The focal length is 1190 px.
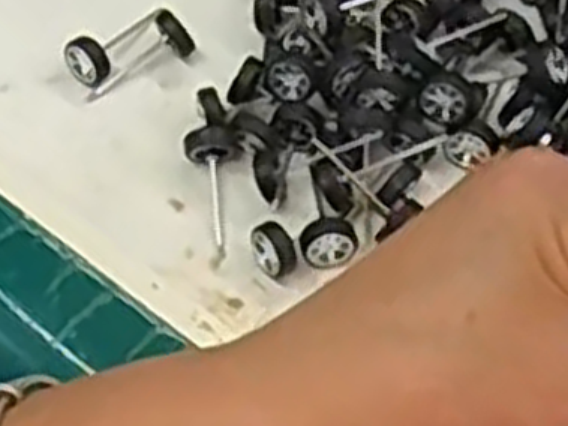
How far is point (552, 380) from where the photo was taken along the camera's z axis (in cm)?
27.6

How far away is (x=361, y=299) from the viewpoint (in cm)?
28.6

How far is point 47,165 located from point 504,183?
8.75 inches

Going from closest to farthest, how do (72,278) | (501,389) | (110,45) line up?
(501,389) < (72,278) < (110,45)

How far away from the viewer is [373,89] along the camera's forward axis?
0.438 m

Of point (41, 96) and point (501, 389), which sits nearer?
point (501, 389)

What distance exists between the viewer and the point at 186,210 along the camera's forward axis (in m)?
0.442

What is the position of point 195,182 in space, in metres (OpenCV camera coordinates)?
(-0.033, -0.011, 0.447)

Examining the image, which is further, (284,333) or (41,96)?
(41,96)

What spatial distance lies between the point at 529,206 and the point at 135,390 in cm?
10.3

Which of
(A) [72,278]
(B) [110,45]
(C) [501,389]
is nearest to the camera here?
(C) [501,389]

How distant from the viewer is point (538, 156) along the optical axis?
0.290 m

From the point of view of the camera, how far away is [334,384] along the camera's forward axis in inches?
10.95

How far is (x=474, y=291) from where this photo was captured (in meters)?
0.275

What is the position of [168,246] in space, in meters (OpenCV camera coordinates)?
(-0.042, 0.012, 0.436)

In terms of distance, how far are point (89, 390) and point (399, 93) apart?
191 millimetres

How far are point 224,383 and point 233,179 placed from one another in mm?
166

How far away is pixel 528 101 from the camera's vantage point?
446mm

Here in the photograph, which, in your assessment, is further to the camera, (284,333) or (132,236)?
(132,236)

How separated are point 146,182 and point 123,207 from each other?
0.043 feet

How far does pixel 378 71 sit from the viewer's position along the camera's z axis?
439mm

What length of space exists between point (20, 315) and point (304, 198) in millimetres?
113

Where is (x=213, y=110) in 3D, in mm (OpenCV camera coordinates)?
(-26, -38, 446)
